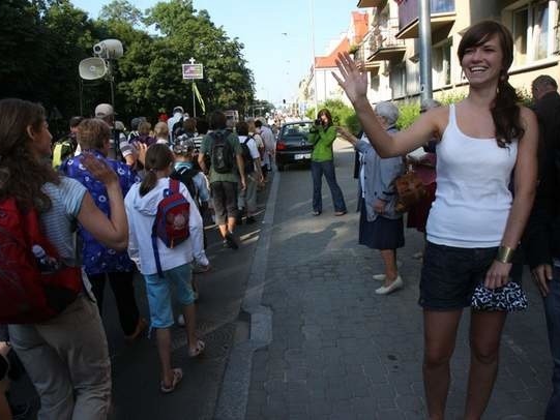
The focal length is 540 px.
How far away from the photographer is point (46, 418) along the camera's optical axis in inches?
99.5

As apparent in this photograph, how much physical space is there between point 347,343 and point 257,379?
32.8 inches

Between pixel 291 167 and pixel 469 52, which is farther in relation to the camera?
pixel 291 167

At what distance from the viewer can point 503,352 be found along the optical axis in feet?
12.8

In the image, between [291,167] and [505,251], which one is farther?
[291,167]

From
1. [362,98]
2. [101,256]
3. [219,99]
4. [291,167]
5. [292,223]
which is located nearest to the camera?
[362,98]

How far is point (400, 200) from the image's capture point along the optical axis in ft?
14.8

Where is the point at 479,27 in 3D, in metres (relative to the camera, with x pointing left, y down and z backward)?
(-0.84, -0.77, -2.26)

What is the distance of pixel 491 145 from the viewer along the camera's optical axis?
7.40 ft

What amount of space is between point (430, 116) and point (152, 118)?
148 feet

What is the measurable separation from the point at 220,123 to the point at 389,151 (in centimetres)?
551

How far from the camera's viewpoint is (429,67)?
8.64 meters

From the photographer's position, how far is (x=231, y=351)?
4260 mm

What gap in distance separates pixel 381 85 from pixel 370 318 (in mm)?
30587

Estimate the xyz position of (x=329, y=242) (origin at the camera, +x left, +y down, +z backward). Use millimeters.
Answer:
(-697, 457, -7501)

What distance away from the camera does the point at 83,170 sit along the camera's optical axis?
390 cm

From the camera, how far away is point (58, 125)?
28.9 m

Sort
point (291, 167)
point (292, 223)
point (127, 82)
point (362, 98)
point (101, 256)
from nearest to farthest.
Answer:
1. point (362, 98)
2. point (101, 256)
3. point (292, 223)
4. point (291, 167)
5. point (127, 82)

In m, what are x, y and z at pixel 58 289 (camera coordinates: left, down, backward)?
(0.90, 0.32, -2.17)

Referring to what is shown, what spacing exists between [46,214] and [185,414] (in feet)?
5.92

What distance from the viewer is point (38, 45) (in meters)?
23.1

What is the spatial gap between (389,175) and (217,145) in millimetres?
3265
